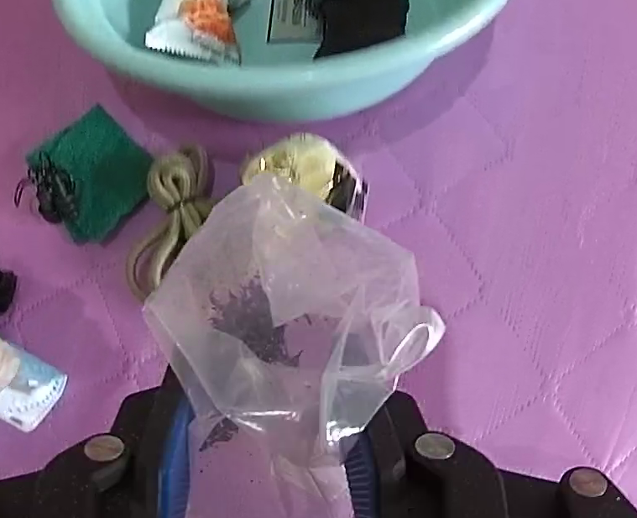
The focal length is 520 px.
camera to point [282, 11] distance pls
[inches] Approximately 12.6 in.
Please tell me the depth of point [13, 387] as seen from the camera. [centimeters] Around 22.1 cm.
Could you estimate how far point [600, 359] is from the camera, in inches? About 9.2 in.
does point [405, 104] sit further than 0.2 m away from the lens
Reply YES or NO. YES
